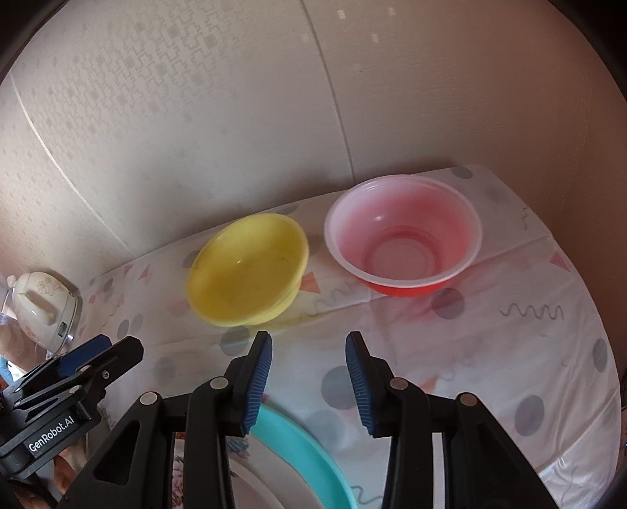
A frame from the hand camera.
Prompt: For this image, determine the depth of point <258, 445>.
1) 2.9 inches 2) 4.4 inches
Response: 2

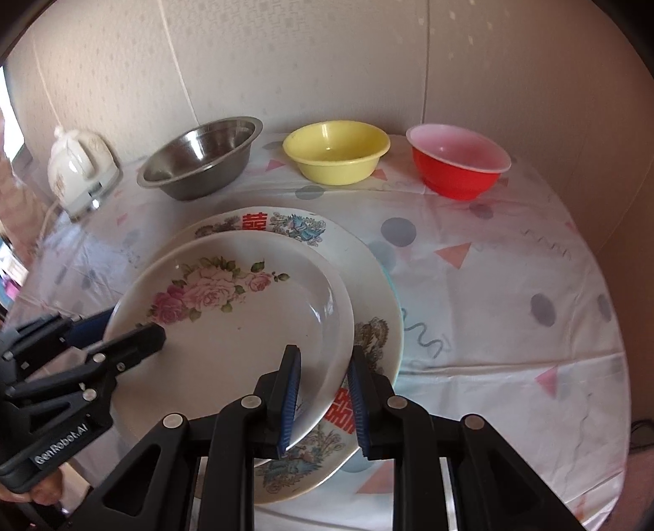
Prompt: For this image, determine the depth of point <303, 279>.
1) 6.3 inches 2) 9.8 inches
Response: 1

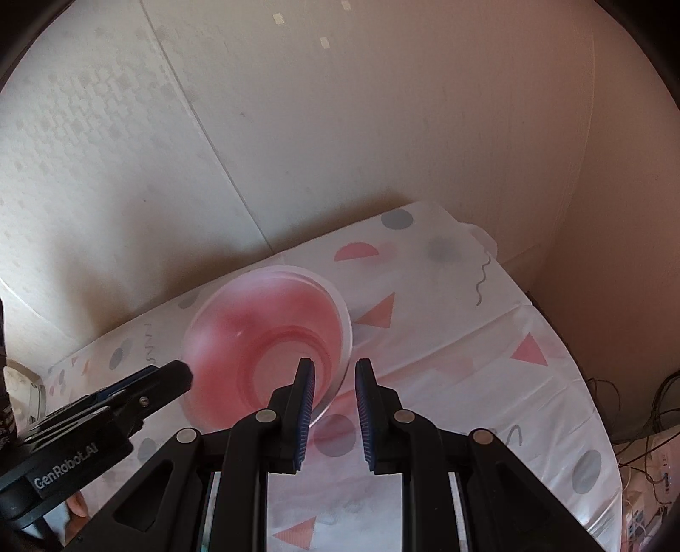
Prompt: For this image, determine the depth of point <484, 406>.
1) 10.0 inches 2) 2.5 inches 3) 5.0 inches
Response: 3

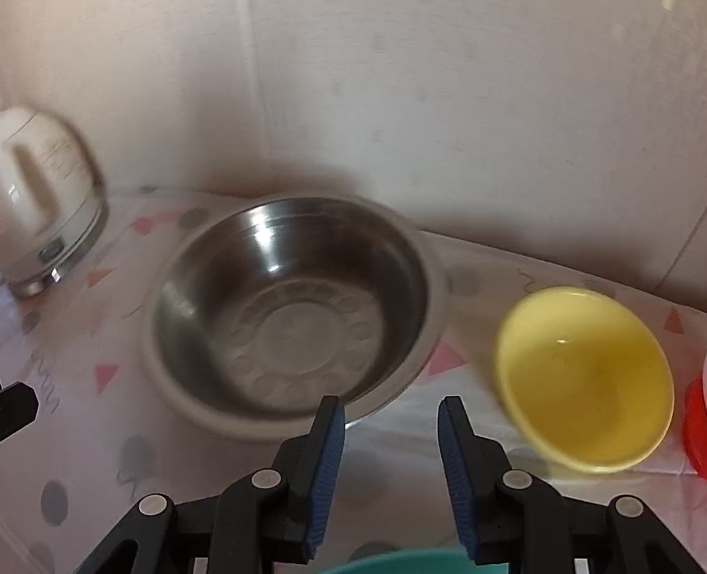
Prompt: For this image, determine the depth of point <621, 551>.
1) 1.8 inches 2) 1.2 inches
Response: 1

